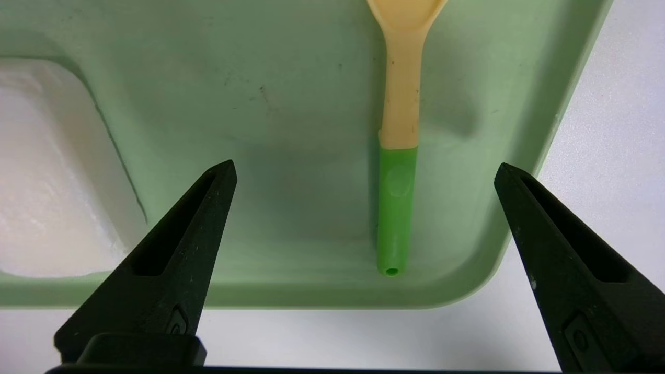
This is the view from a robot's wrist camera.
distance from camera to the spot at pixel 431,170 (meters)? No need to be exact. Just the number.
0.15
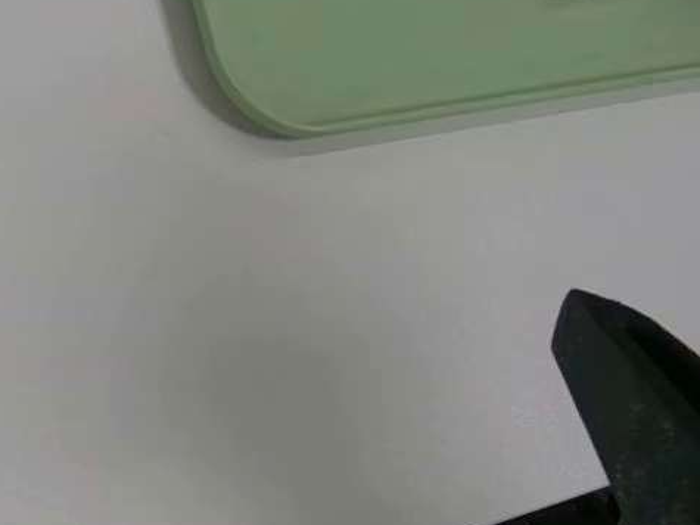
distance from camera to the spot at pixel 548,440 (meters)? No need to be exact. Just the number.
0.36
